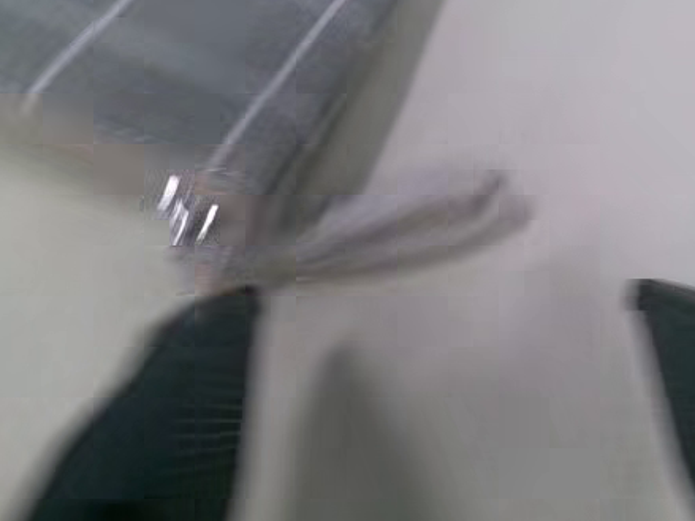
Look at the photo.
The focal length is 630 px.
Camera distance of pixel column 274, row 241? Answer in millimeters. Around 124 millimeters.
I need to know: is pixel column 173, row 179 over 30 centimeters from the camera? No
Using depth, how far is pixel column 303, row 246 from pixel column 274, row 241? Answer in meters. Looks like 0.006 meters.
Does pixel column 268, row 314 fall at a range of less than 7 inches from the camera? Yes
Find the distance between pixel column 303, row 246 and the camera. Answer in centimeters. The depth is 12.1 centimeters.
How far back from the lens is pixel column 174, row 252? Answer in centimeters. It's 11.8 centimeters away.
